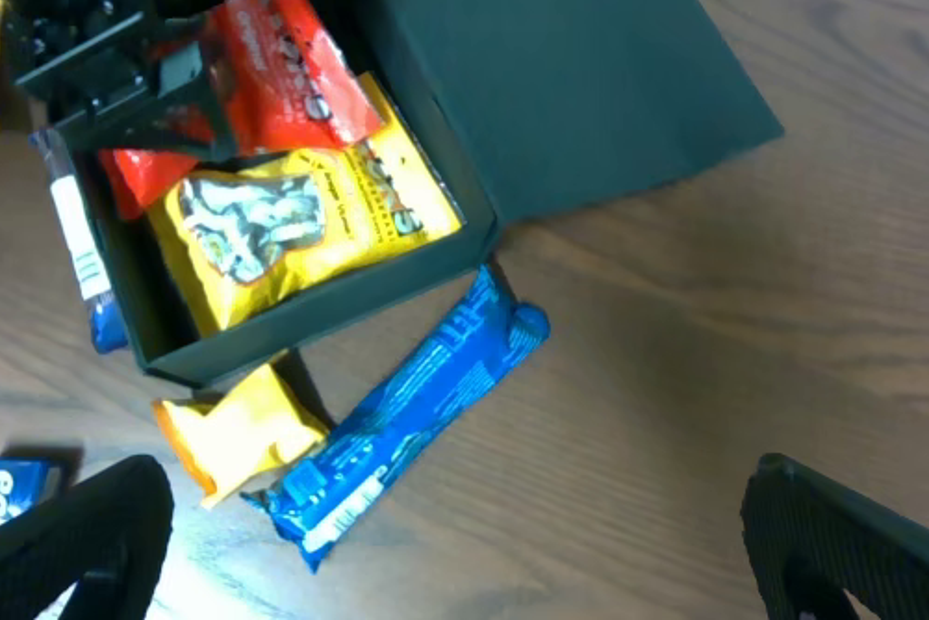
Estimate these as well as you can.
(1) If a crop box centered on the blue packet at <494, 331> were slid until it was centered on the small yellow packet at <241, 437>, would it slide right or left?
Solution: Left
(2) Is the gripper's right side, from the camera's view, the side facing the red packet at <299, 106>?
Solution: No
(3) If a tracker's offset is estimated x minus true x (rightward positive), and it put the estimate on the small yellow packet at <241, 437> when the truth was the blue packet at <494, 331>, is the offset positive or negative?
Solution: Negative
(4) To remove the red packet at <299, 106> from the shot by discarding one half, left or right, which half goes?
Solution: Left
